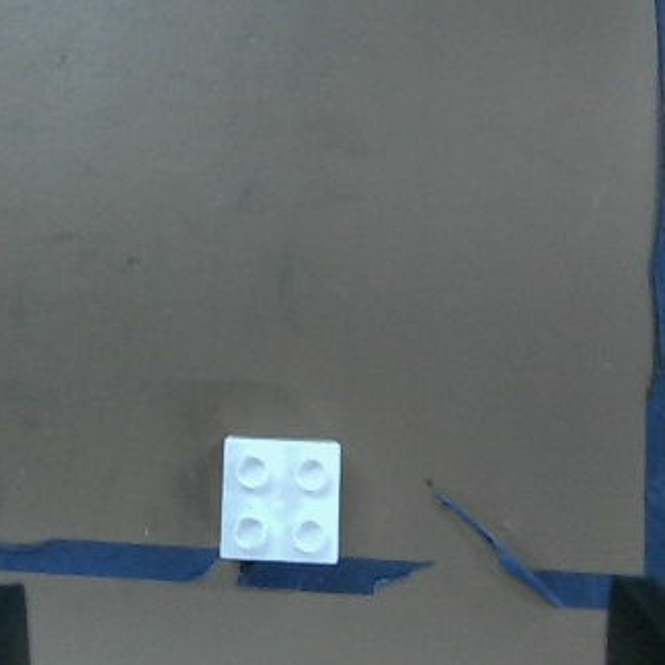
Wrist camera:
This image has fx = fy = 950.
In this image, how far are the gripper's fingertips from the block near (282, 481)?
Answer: 9.7 cm.
